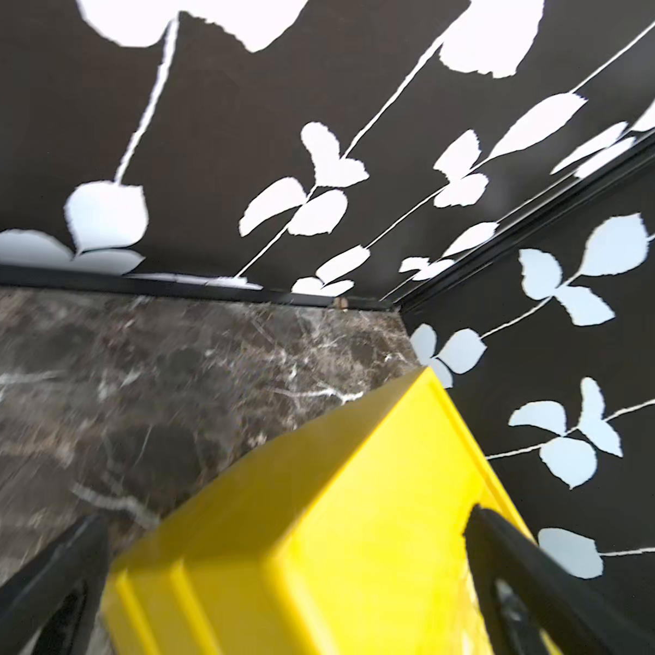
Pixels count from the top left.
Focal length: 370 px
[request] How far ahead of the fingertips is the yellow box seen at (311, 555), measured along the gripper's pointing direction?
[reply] Along where the gripper points, the separation between its tips and the yellow box seen at (311, 555) is 1 inch.
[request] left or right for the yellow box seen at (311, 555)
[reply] The yellow box seen at (311, 555) is positioned to the gripper's right.
